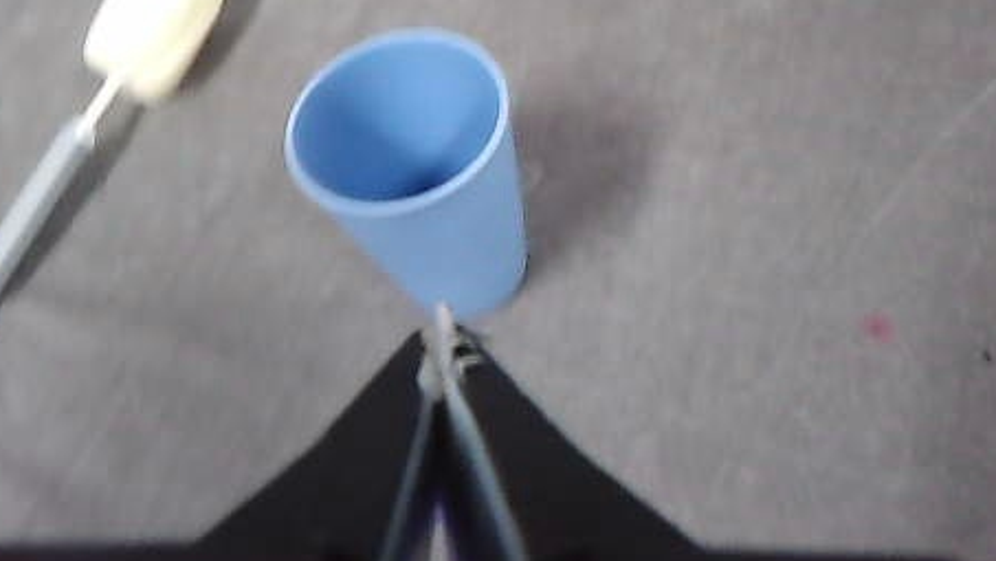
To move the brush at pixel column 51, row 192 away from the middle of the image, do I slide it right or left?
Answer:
left
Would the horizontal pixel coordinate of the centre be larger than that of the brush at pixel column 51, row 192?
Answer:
yes
